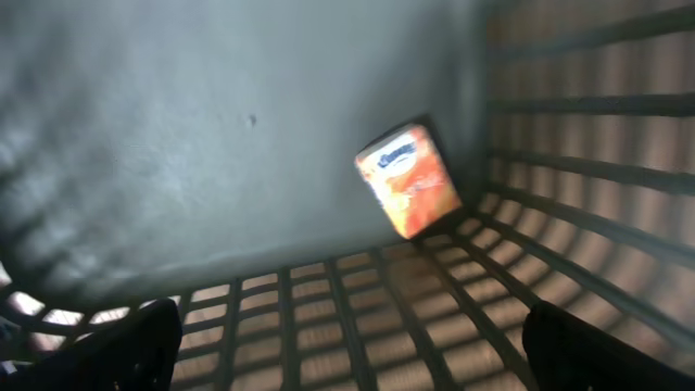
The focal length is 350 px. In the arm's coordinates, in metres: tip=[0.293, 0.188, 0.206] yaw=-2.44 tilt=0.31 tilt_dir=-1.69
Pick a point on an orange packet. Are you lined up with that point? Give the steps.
Orange packet: pixel (399, 164)
Where the gripper would land: (293, 182)
Offset right in the picture ≈ 0.077 m
Offset up in the picture ≈ 0.015 m
Picture right, in the arm's axes = (cos(yaw), sin(yaw)) = (cos(-2.44), sin(-2.44)) = (-0.764, -0.645)
Picture up, in the arm's axes = (-sin(yaw), cos(yaw)) = (0.645, -0.764)
Move = offset right * picture right + offset up * picture up = 0.077 * (-0.764, -0.645) + 0.015 * (0.645, -0.764) = (-0.049, -0.061) m
New position = tip + move = (0.293, 0.188) + (-0.049, -0.061) = (0.244, 0.127) m
Distance to move = sqrt((-0.049)^2 + (-0.061)^2) = 0.078 m
Lined up (within 0.02 m)? 0.078 >= 0.02, so no
